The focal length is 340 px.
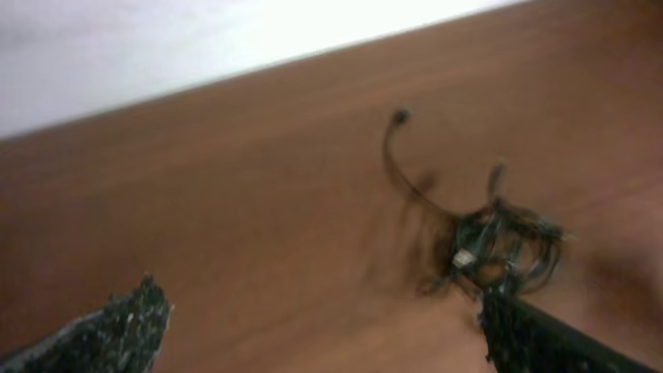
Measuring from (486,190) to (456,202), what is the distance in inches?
1.74

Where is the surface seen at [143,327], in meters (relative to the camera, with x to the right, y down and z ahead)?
(-0.047, 0.035, 0.083)

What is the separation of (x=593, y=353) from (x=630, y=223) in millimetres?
438

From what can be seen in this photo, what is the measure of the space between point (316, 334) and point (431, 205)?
0.646 feet

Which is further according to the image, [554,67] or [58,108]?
[554,67]

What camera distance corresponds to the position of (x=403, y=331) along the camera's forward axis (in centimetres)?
32.6

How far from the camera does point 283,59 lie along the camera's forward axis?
0.547 meters

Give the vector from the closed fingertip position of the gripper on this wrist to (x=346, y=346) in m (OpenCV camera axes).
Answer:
(0.015, 0.118, 0.225)

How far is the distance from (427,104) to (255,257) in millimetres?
332

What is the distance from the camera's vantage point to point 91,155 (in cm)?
46.3

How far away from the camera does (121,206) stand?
1.359ft

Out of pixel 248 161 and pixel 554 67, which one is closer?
pixel 248 161

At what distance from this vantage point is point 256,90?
53.0 centimetres

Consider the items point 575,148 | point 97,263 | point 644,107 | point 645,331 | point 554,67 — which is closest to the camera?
point 645,331

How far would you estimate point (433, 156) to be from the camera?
1.466 feet

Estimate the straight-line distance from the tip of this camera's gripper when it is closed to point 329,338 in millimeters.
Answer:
255

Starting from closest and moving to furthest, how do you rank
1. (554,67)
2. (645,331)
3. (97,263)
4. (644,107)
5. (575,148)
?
(645,331) < (97,263) < (575,148) < (644,107) < (554,67)

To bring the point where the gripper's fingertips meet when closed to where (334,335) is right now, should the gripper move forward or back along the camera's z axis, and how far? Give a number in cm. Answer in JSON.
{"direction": "forward", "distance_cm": 23.1}

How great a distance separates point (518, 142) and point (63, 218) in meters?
0.593

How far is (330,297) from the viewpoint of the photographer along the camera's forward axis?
1.135 feet

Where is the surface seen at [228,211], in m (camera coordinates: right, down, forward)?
(-0.125, 0.030, 0.407)

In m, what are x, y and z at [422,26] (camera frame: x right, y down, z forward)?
(0.161, -0.287, 0.598)

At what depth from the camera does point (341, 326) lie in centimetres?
33.0

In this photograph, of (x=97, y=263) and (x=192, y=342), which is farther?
(x=97, y=263)

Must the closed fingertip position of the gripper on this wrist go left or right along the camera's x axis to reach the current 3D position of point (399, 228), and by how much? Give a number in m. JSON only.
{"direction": "right", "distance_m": 0.078}

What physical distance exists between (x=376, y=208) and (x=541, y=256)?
18.7cm

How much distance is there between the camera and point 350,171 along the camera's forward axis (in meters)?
0.436
